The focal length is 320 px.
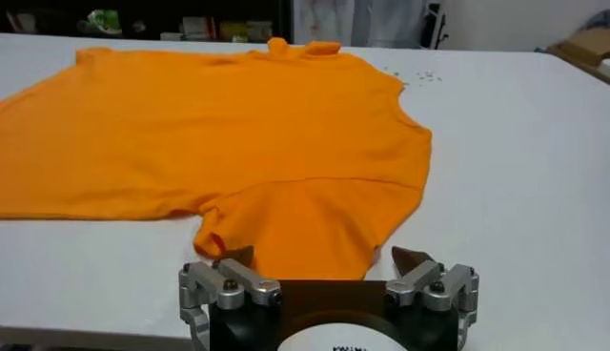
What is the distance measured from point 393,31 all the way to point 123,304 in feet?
6.796

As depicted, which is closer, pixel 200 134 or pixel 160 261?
pixel 160 261

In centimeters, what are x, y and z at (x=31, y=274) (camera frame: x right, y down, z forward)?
(-19.3, 6.6, 21.8)

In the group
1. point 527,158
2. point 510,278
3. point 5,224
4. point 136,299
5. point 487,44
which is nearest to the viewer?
point 136,299

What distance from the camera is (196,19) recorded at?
5.917 feet

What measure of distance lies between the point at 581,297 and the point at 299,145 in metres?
0.267

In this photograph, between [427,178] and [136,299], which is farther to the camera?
[427,178]

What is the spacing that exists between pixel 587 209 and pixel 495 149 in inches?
4.11

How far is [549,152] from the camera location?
13.90 inches

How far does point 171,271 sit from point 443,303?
0.587 ft

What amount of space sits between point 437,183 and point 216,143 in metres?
0.235

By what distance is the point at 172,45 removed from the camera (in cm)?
63.3

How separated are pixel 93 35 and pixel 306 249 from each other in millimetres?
2046

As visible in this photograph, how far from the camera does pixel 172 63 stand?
0.535m

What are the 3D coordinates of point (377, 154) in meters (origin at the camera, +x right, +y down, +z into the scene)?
(0.076, -0.028, 0.338)

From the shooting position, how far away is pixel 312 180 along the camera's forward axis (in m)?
0.299

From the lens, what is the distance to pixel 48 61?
54.9cm

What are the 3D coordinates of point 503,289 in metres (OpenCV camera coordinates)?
(0.138, 0.077, 0.219)

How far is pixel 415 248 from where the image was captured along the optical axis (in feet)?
0.804

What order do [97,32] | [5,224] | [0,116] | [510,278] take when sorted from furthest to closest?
[97,32] > [0,116] > [5,224] > [510,278]

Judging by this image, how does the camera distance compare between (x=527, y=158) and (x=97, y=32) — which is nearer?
(x=527, y=158)

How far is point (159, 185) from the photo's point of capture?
0.289m

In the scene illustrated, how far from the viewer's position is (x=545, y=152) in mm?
353
